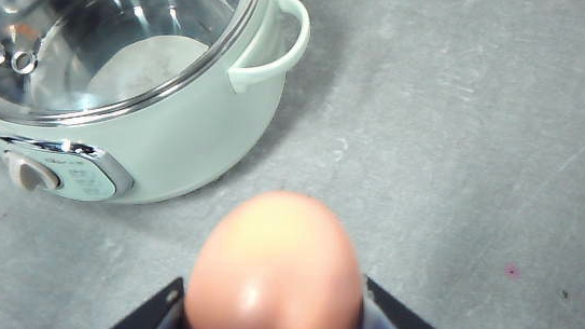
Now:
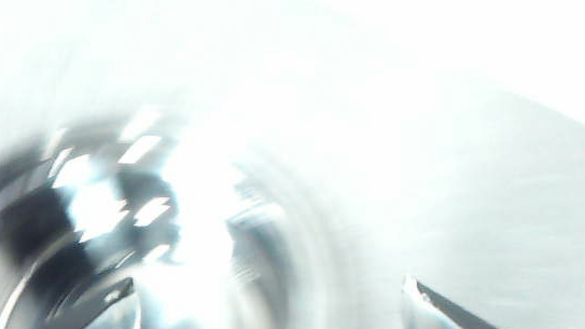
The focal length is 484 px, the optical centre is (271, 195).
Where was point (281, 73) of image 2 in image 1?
out of view
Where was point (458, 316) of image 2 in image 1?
on the gripper
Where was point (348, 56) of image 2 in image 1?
out of view
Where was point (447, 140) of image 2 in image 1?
out of view
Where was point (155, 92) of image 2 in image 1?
out of view
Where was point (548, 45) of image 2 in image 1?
out of view
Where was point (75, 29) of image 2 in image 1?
out of view
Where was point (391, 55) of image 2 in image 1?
out of view
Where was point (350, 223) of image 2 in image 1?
out of view
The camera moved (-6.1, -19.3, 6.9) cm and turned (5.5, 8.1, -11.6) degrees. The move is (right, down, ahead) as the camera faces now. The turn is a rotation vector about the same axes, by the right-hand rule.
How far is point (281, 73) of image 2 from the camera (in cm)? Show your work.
Match in image 1: out of view, so can't triangulate
Depth by eye ≈ 52.9 cm
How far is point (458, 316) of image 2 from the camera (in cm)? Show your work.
Match in image 1: it moves with the camera, so can't triangulate
Depth by eye ≈ 10.6 cm
